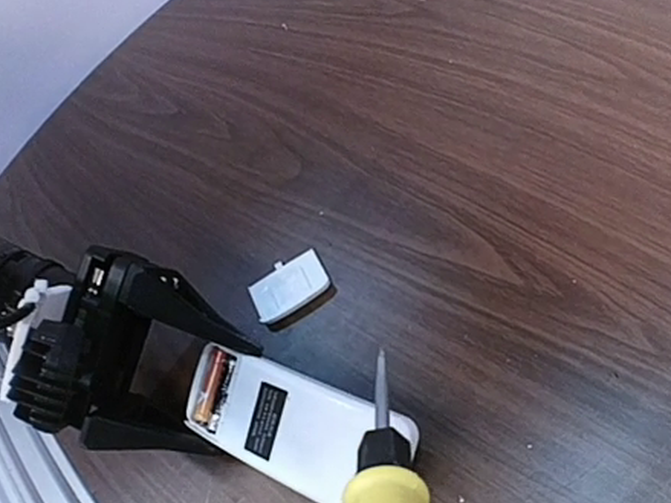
- Please estimate how far the surface at (297, 279) lies from the surface at (72, 29). Answer in centimetres. Answer in JSON.
- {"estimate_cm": 54}
- Camera distance of the surface at (367, 223) (centimetres)? Answer in JSON.
- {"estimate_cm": 33}
- What is the distance between the camera and the surface at (72, 29) (centimetres)? Answer in JSON.
- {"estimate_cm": 60}
- Find the distance between the surface at (538, 146) and the camera. Answer in centimetres. Answer in JSON.
- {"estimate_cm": 32}
- How far is the surface at (107, 269) from me, looking through this camera (centimetres)? Answer in JSON.
- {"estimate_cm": 25}
- Estimate the camera's range to the surface at (81, 52). Answer in centimetres. Answer in JSON.
- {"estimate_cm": 62}
- Straight-line distance, the surface at (434, 54) to the surface at (367, 223) (centimetres)? Answer in JSON.
- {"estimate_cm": 17}
